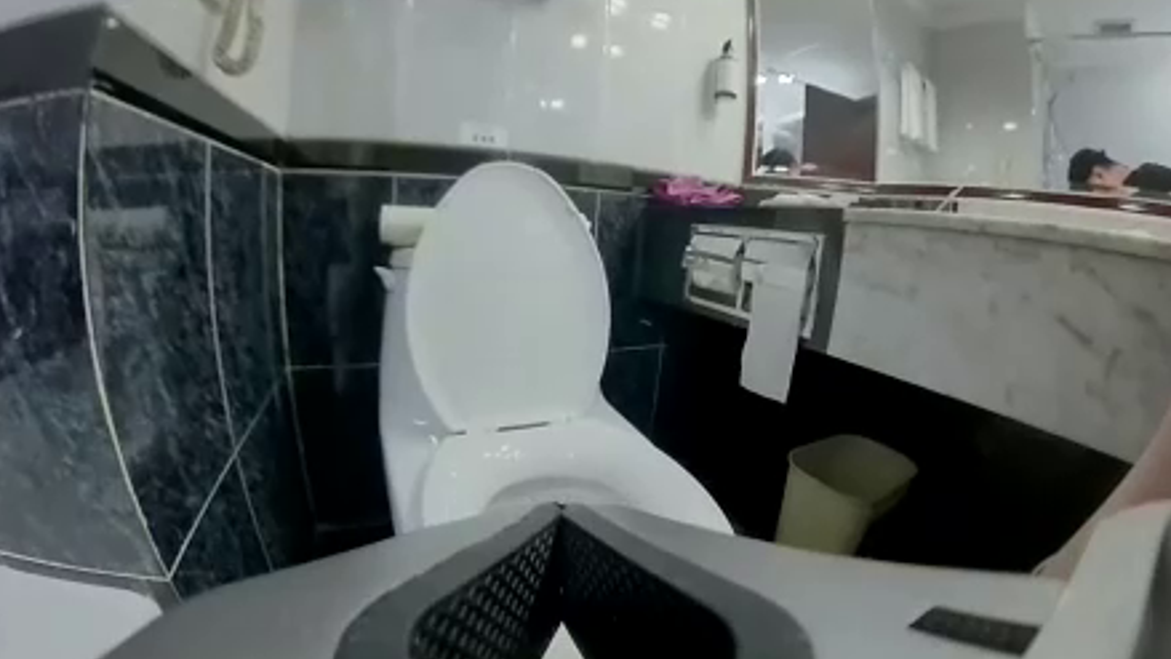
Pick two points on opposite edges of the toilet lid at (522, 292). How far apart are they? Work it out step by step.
Actual span ≈ 34.1 cm
Edges: (409, 307), (605, 282)
Apparent span = √((605 − 409)² + (307 − 282)²) = 198 px
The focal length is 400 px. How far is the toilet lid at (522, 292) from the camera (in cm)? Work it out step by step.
Distance from the camera = focal length × actual span ÷ apparent span = 400 × 34.1 ÷ 198 = 68.9 cm
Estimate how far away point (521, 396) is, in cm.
66.2
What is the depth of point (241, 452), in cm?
46.2
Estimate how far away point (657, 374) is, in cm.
112.3
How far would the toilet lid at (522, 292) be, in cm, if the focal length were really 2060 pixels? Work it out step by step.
Distance from the camera = focal length × actual span ÷ apparent span = 2060 × 34.1 ÷ 198 = 354.8 cm
